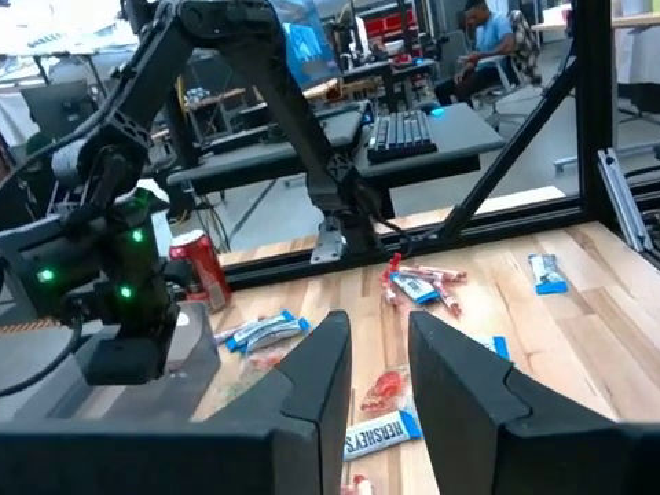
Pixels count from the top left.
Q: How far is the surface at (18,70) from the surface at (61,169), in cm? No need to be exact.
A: 530 centimetres.
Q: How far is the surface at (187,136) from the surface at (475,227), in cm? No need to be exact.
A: 76 centimetres.
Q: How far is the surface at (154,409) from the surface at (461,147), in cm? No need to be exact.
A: 81 centimetres.
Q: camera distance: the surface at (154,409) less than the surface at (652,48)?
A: Yes.
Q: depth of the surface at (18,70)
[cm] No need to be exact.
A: 451 centimetres.
